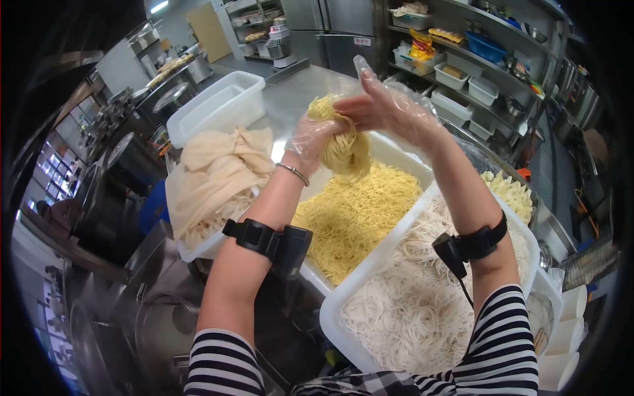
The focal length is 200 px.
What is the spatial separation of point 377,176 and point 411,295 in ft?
1.146

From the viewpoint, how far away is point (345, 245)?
51.7 centimetres

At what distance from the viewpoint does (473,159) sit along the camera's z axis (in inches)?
26.27

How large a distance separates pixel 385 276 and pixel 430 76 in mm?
1835

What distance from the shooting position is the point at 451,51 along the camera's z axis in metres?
1.127

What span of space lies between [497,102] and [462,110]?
0.418m

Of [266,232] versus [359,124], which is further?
[359,124]

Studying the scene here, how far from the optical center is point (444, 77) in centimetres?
120.7

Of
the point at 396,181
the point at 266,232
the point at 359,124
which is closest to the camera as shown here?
the point at 266,232

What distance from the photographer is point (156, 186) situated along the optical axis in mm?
1684

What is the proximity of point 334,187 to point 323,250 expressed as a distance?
0.210 meters

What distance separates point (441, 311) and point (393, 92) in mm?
423

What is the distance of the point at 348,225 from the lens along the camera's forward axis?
0.531 metres

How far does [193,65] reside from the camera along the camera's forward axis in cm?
340.5

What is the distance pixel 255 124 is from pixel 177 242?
707 mm

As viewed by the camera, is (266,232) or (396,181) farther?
(396,181)

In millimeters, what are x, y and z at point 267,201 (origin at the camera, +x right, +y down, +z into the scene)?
(-65, 4, 262)

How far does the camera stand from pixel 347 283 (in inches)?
14.98

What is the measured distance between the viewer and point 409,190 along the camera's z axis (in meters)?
0.538

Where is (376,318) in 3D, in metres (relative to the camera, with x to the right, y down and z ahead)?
(0.134, 0.271, 0.387)

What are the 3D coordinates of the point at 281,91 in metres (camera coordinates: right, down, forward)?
(-0.213, -0.645, 1.087)

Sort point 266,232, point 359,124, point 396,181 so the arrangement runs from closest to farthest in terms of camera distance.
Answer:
point 266,232, point 359,124, point 396,181
